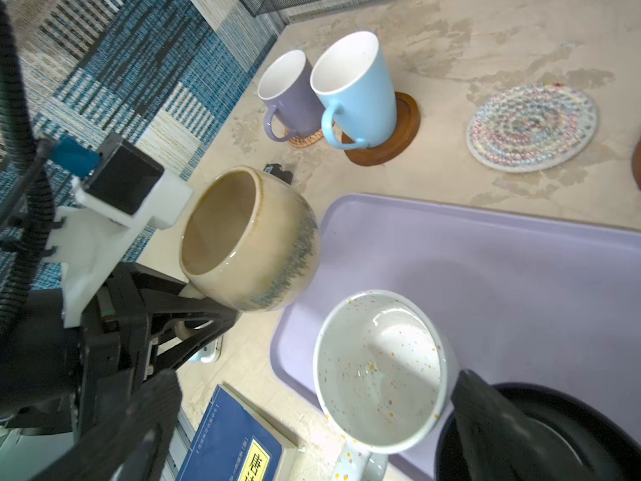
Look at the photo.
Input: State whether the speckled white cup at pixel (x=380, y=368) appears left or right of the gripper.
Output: right
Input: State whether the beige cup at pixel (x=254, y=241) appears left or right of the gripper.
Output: left
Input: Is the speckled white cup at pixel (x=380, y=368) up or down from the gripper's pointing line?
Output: down
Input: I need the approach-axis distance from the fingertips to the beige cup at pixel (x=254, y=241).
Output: 10 cm
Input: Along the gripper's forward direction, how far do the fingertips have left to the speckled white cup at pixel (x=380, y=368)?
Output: 12 cm
